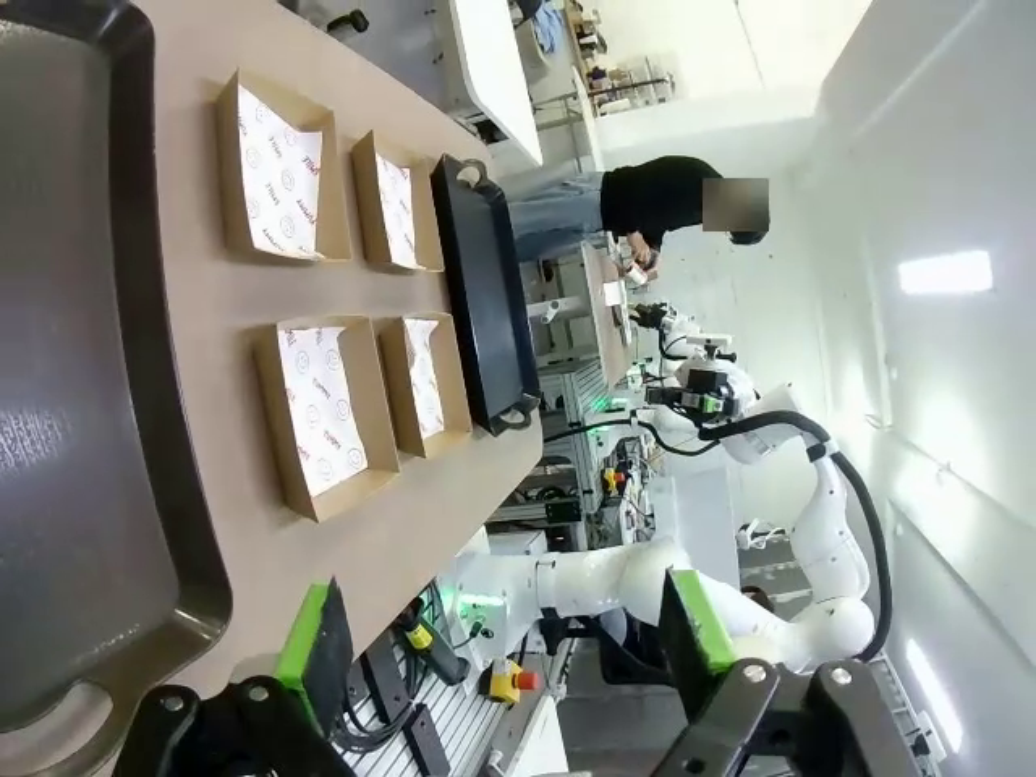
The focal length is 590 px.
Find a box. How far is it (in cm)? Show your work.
Pixel: (358, 360)
Endpoints: (310, 319), (347, 508)
Size in the image = √((347 − 310)² + (508 − 319)²) = 193 px
Physical size ≈ 15.1 cm
Depth = focal length × physical size / size in the image = 590 × 15.1 / 193 = 46.2 cm
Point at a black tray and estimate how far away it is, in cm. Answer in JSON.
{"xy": [488, 300], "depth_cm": 88.5}
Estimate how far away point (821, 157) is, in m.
3.635
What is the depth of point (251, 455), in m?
0.374
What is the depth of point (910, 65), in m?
2.179
